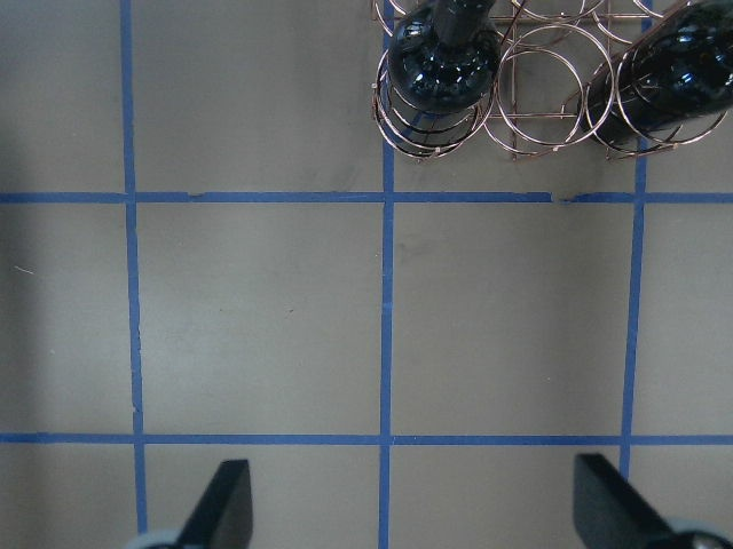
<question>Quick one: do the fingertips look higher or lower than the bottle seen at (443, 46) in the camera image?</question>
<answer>lower</answer>
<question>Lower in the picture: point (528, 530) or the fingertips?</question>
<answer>point (528, 530)</answer>
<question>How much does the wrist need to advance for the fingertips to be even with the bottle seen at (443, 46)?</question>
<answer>16.7 centimeters</answer>
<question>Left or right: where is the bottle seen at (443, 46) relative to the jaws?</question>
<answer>right</answer>
